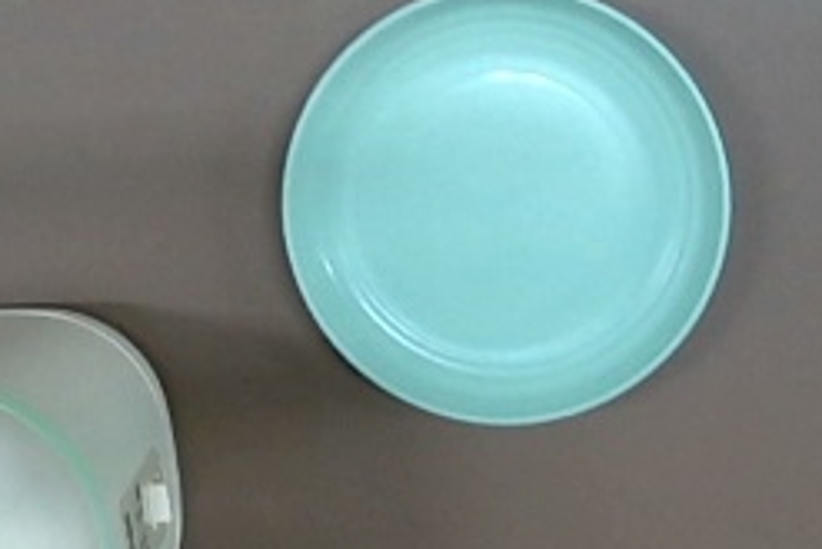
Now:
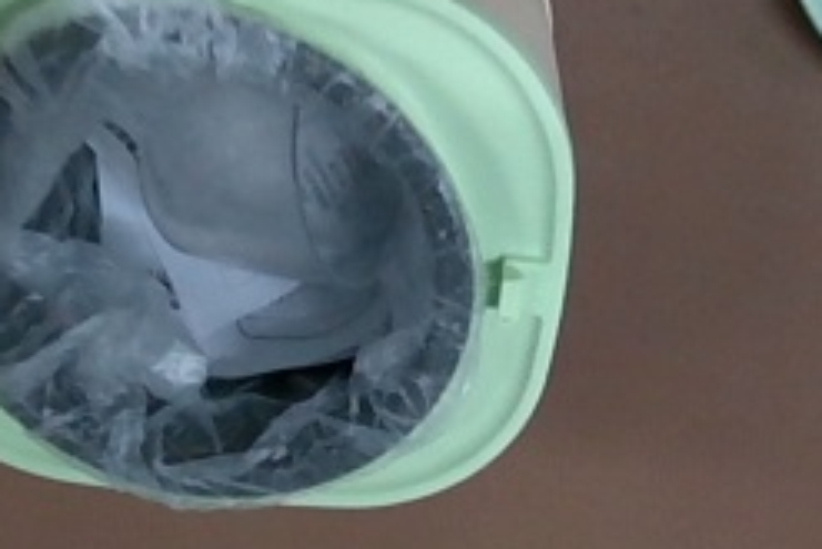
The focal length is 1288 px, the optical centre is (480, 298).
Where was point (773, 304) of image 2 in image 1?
out of view
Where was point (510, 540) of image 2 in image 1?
out of view
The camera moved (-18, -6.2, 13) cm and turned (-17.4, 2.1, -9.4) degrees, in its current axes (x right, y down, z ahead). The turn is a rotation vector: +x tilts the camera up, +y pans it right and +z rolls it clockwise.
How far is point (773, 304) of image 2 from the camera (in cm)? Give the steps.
In image 1: out of view, so can't triangulate
Depth by eye ≈ 52.3 cm
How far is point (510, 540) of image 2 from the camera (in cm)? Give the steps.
In image 1: out of view, so can't triangulate
Depth by eye ≈ 59.5 cm
